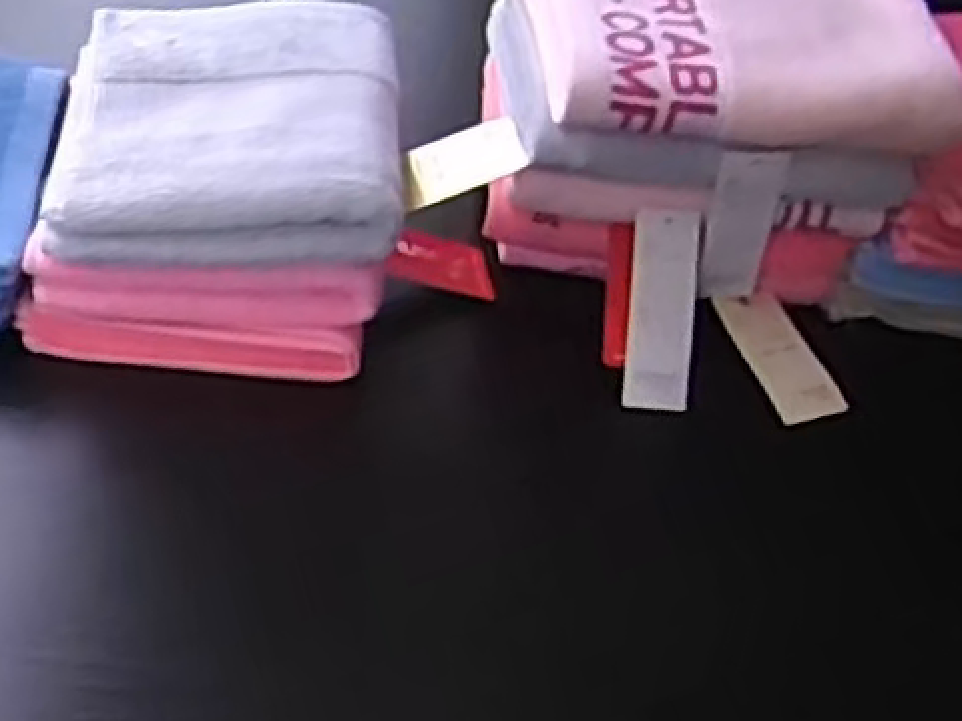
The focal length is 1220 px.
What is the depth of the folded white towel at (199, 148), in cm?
60.5
